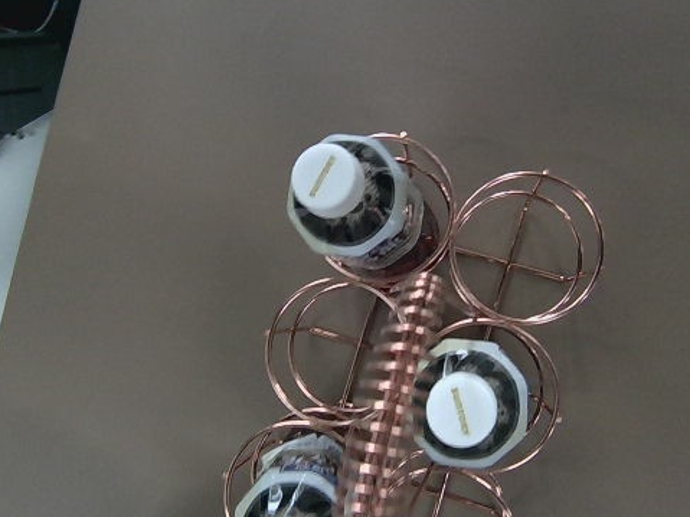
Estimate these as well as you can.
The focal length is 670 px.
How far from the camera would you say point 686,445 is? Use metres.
The camera is 0.46 metres from point 686,445.
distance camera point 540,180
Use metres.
Looks like 0.49 metres.
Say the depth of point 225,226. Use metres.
It's about 0.53 metres away.
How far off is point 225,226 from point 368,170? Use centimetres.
Around 23 centimetres, point to point.
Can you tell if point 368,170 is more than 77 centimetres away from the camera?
No.
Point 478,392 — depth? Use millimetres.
Around 279 millimetres.
